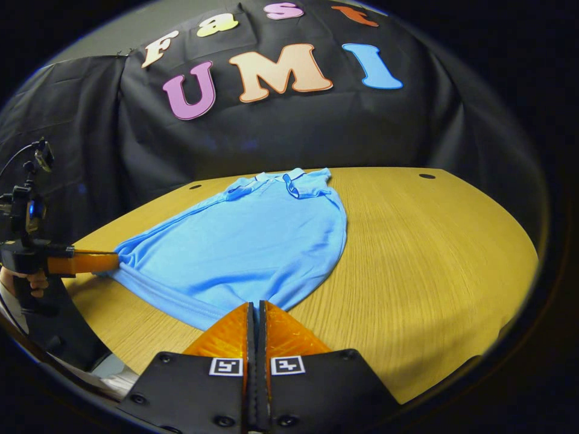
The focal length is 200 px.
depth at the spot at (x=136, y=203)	84.4 cm
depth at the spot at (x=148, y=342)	10.3 cm
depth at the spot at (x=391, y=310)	13.2 cm
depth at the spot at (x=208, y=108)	63.6 cm
